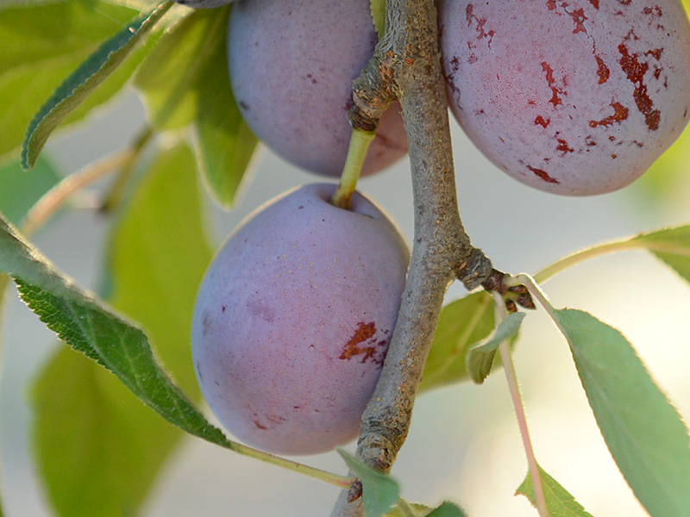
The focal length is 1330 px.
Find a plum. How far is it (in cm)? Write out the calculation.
Location: (298, 320)
Opposite edges: (259, 446), (335, 188)
Apparent size = sqrt((335 - 259)^2 + (446 - 188)^2) = 269 px
Real size: about 4.7 cm
Distance = focal length * real size / apparent size = 1330 * 4.7 / 269 = 23.2 cm
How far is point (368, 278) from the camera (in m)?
0.229
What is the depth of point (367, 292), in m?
0.228
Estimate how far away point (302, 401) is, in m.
0.229
